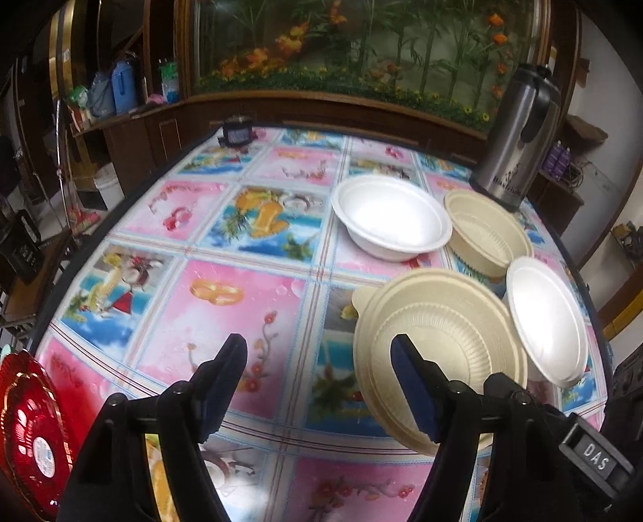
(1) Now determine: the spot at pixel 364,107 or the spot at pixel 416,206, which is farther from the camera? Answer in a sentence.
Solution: In this photo, of the spot at pixel 364,107 and the spot at pixel 416,206, the more distant one is the spot at pixel 364,107.
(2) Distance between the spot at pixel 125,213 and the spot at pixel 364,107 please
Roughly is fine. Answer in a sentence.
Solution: Taking depth into account, the spot at pixel 125,213 and the spot at pixel 364,107 are 42 inches apart.
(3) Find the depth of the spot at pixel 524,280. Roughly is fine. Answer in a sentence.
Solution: The camera sees the spot at pixel 524,280 at a depth of 8 inches.
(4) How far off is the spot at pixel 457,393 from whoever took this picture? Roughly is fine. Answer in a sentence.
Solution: From the lens, the spot at pixel 457,393 is about 3 inches away.
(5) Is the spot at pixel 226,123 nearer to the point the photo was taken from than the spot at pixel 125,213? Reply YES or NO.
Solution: NO.
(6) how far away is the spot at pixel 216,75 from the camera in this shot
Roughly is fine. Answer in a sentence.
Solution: Looking through the camera, the spot at pixel 216,75 is about 36 inches away.
